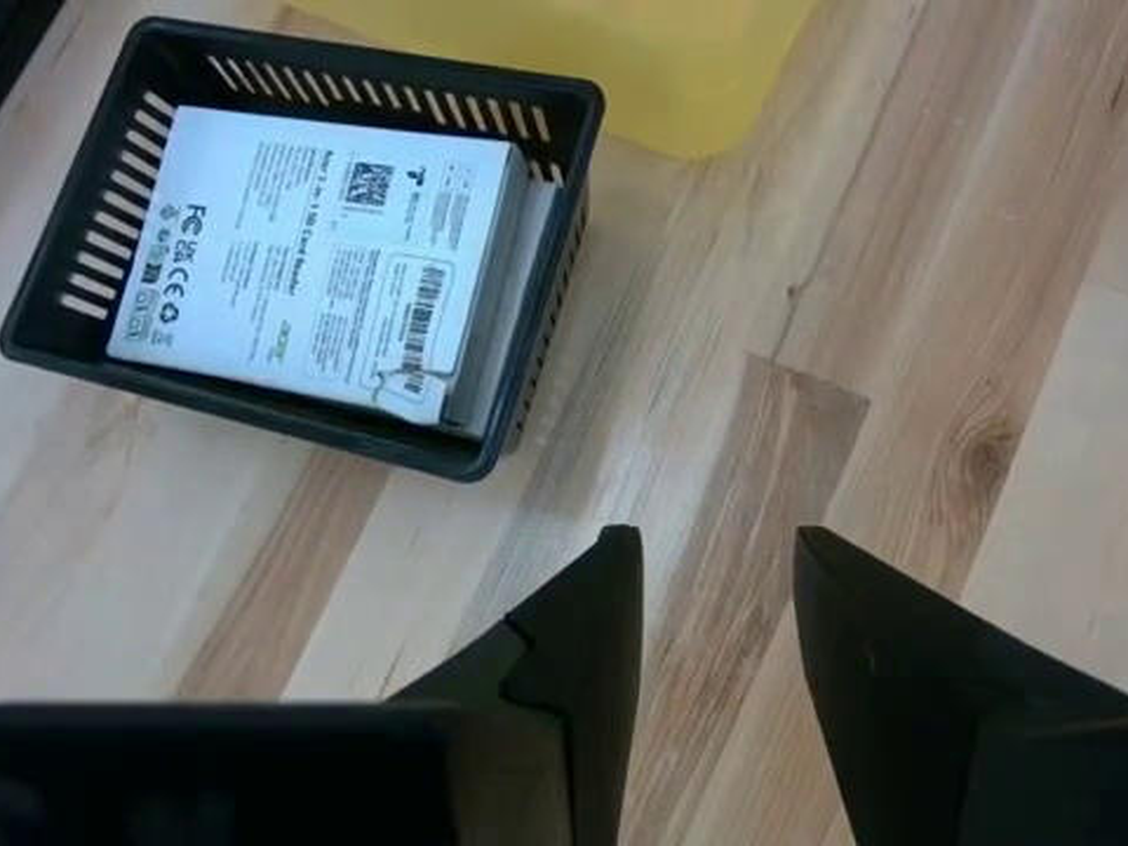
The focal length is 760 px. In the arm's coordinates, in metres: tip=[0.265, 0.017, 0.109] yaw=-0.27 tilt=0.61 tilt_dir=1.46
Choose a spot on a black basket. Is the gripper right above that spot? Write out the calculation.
Black basket: pixel (191, 62)
Where the gripper would land: (734, 596)
Offset right in the picture ≈ -0.165 m
Offset up in the picture ≈ 0.163 m
Picture right, in the arm's axes = (cos(yaw), sin(yaw)) = (cos(-0.27), sin(-0.27)) = (0.964, -0.267)
Picture up, in the arm's axes = (-sin(yaw), cos(yaw)) = (0.267, 0.964)
Move = offset right × picture right + offset up × picture up = -0.165 × (0.964, -0.267) + 0.163 × (0.267, 0.964) = (-0.116, 0.201) m
Goal = tip + move = (0.265, 0.017) + (-0.116, 0.201) = (0.149, 0.218) m
Length of the move = √((-0.116)² + 0.201²) = 0.232 m
Lined up (within 0.02 m)? 0.232 ≥ 0.02, so no
